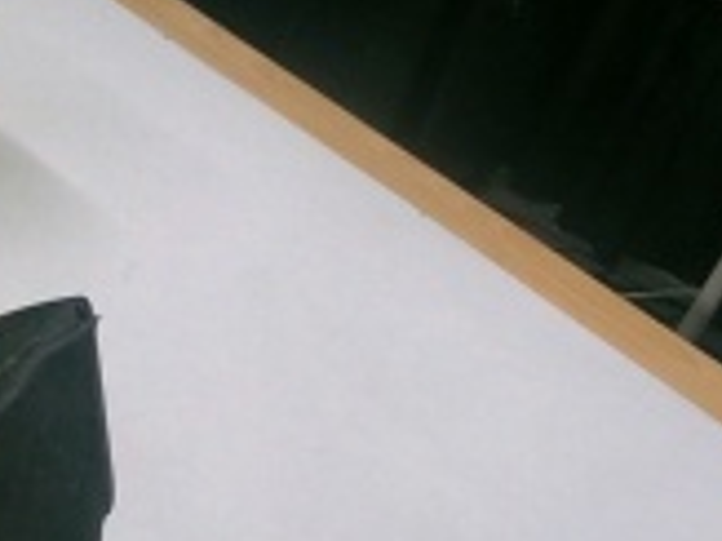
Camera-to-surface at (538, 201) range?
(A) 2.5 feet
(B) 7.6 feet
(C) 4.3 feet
B
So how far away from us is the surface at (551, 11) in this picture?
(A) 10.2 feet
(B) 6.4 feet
B
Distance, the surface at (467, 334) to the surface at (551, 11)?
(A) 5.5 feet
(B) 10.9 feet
A
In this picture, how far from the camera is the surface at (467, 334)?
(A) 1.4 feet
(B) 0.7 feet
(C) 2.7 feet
A
